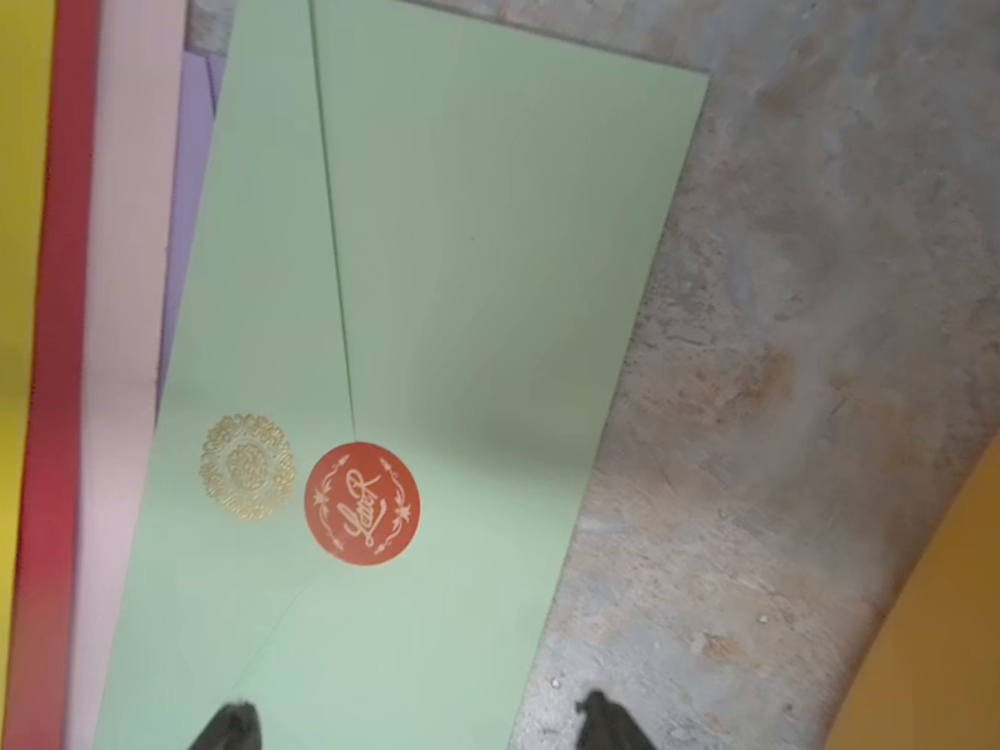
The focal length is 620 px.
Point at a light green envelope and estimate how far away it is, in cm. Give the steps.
Pixel: (418, 251)
Opposite edges: (164, 405), (578, 508)
Size in pixels = √((578 - 164)² + (508 - 405)²) = 427 px
Physical size ≈ 11.4 cm
Depth = focal length × physical size / size in pixels = 620 × 11.4 / 427 = 16.6 cm
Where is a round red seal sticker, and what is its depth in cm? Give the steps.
Pixel: (361, 505)
Opposite edges: (353, 565), (373, 444)
Size in pixels = √((373 - 353)² + (565 - 444)²) = 123 px
Physical size ≈ 3.1 cm
Depth = focal length × physical size / size in pixels = 620 × 3.1 / 123 = 15.6 cm
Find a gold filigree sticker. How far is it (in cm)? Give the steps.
Pixel: (247, 466)
Opposite edges: (247, 414), (247, 519)
Size in pixels = 519 - 414 = 105 px
Physical size ≈ 2.7 cm
Depth = focal length × physical size / size in pixels = 620 × 2.7 / 105 = 15.9 cm
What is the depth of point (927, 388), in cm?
14.1
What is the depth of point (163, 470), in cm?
17.2
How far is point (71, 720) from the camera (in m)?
0.186
